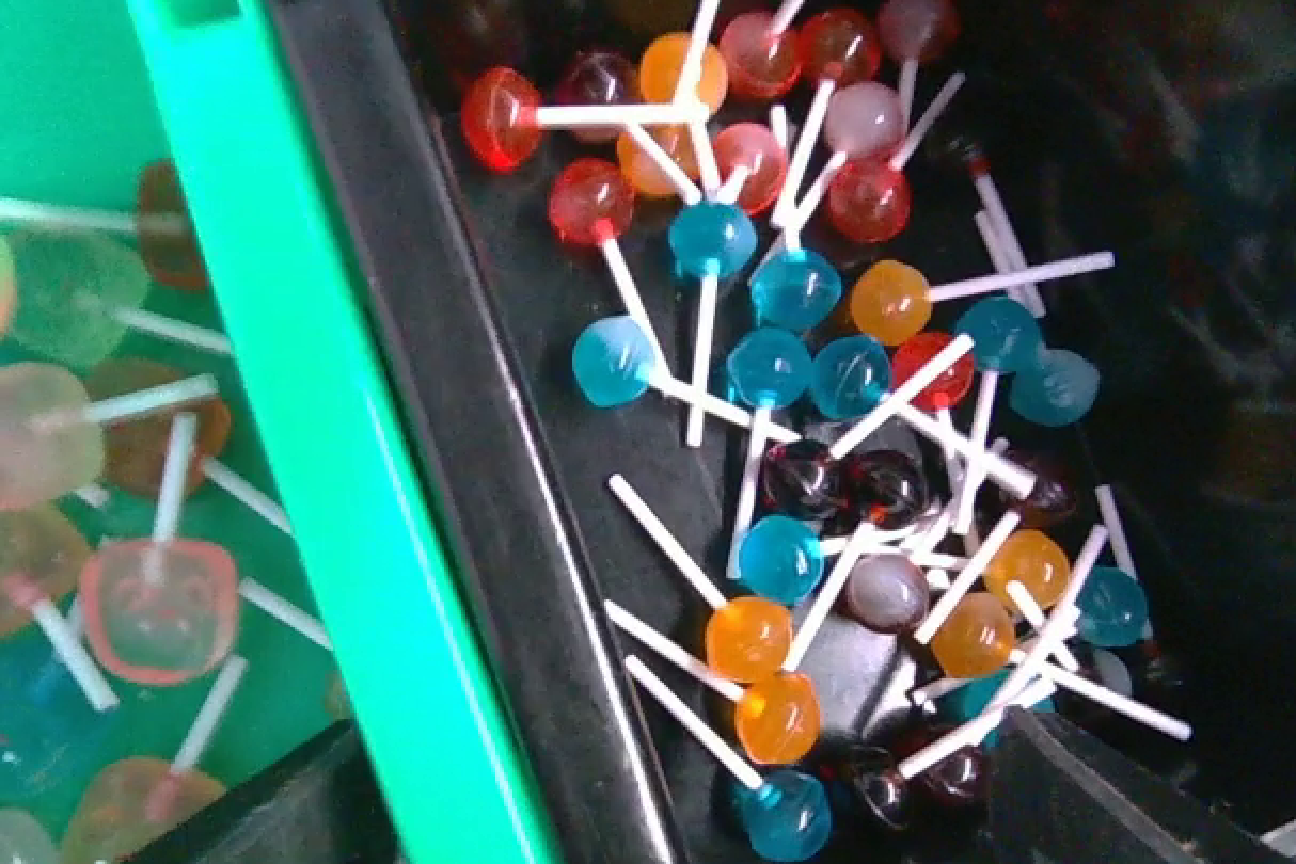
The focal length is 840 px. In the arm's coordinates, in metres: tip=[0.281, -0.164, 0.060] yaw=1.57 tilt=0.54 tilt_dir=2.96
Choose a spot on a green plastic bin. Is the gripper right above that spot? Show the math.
Green plastic bin: at (97, 105)
Spot straight below the gripper: (668, 697)
Offset right in the picture ≈ -0.081 m
Offset up in the picture ≈ 0.088 m
Picture right, in the arm's axes = (cos(yaw), sin(yaw)) = (cos(1.57), sin(1.57)) = (0.001, 1.000)
Picture up, in the arm's axes = (-sin(yaw), cos(yaw)) = (-1.000, 0.001)
Move = offset right × picture right + offset up × picture up = -0.081 × (0.001, 1.000) + 0.088 × (-1.000, 0.001) = (-0.088, -0.081) m
New position = tip + move = (0.281, -0.164) + (-0.088, -0.081) = (0.193, -0.245) m
Length of the move = √((-0.088)² + (-0.081)²) = 0.120 m
Lined up (within 0.02 m)? 0.120 ≥ 0.02, so no
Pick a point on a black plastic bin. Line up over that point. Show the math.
Black plastic bin: at (1164, 99)
Spot straight below the gripper: (668, 697)
Offset right in the picture ≈ 0.071 m
Offset up in the picture ≈ 0.090 m
Picture right, in the arm's axes = (cos(yaw), sin(yaw)) = (cos(1.57), sin(1.57)) = (0.001, 1.000)
Picture up, in the arm's axes = (-sin(yaw), cos(yaw)) = (-1.000, 0.001)
Move = offset right × picture right + offset up × picture up = 0.071 × (0.001, 1.000) + 0.090 × (-1.000, 0.001) = (-0.090, 0.071) m
New position = tip + move = (0.281, -0.164) + (-0.090, 0.071) = (0.191, -0.093) m
Length of the move = √((-0.090)² + 0.071²) = 0.115 m
Lined up to begin with (within 0.02 m)? 0.115 ≥ 0.02, so no
